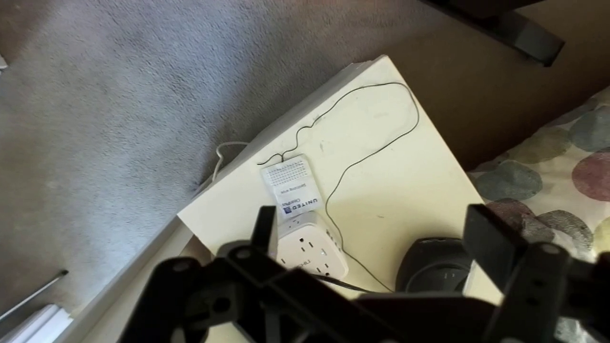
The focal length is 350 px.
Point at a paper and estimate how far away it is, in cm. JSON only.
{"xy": [291, 185], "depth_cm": 47.6}
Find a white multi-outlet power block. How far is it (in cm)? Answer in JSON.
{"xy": [312, 250], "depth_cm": 46.5}
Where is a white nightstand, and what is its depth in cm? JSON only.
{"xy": [405, 200], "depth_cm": 48.2}
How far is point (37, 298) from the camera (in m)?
1.351
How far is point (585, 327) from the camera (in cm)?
11.5
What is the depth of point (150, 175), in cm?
118.2
